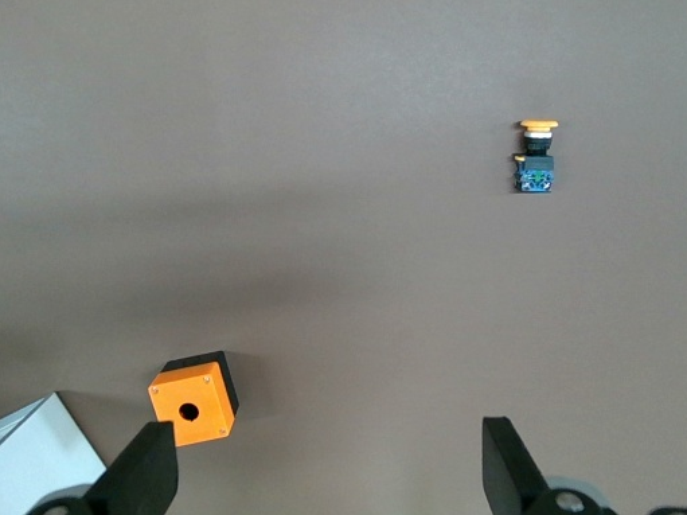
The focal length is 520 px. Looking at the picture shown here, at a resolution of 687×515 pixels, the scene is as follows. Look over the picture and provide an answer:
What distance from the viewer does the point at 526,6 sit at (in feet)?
1.730

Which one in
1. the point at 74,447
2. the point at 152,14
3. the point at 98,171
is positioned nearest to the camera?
the point at 152,14

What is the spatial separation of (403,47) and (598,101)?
222 mm

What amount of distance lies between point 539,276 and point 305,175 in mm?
296

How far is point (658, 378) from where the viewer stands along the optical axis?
63.7 centimetres

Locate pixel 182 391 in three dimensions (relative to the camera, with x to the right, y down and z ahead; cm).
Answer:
(-17.5, 14.6, 57.8)

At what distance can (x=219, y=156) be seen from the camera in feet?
1.876

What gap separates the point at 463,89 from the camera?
0.550m

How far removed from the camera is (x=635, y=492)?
67.9 centimetres

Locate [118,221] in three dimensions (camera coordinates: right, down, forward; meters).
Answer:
(-0.252, -0.041, 0.591)

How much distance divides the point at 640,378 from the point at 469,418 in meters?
0.219

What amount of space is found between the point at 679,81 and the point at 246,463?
0.679 m

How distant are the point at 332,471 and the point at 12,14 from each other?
0.632 m

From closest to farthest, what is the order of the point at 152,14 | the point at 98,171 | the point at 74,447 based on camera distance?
the point at 152,14
the point at 98,171
the point at 74,447

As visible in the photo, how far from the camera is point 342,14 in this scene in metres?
0.532

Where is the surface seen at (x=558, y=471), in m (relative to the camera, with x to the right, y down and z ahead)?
(0.280, 0.278, 0.671)

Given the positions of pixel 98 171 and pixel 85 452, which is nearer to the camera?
pixel 98 171

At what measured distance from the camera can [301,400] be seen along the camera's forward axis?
25.45 inches

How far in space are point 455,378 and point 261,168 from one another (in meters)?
0.341

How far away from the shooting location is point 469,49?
0.540 metres

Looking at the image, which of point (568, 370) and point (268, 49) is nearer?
point (268, 49)

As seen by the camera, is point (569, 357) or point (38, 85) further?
point (569, 357)

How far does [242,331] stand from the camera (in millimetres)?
624
